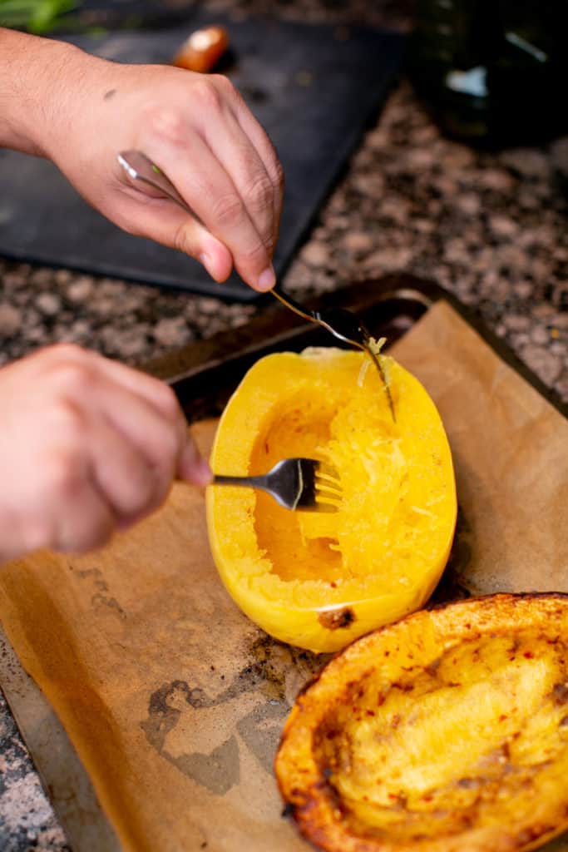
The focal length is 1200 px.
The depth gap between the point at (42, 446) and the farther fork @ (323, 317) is 6.2 inches.
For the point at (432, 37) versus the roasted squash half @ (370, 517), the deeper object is the point at (432, 37).
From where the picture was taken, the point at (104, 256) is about 31.7 inches away.
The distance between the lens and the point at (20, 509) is 17.8 inches.
